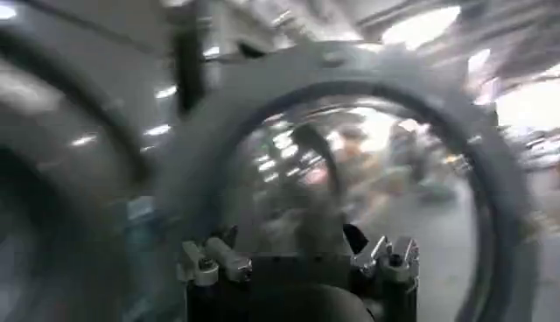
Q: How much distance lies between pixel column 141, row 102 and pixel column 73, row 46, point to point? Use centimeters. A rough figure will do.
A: Around 10 centimeters
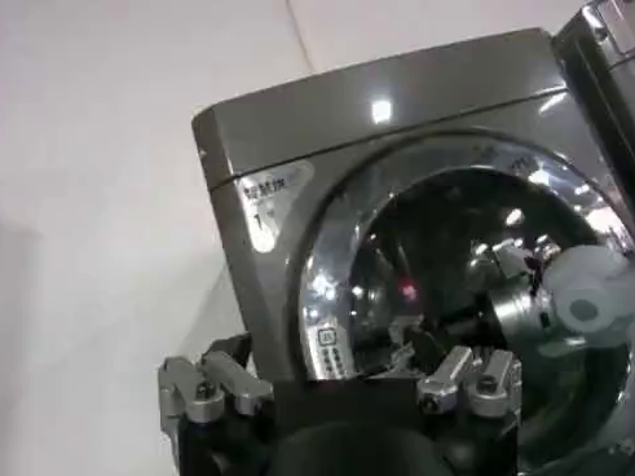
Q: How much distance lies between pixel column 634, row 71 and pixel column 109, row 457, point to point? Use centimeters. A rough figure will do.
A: Around 159 centimeters
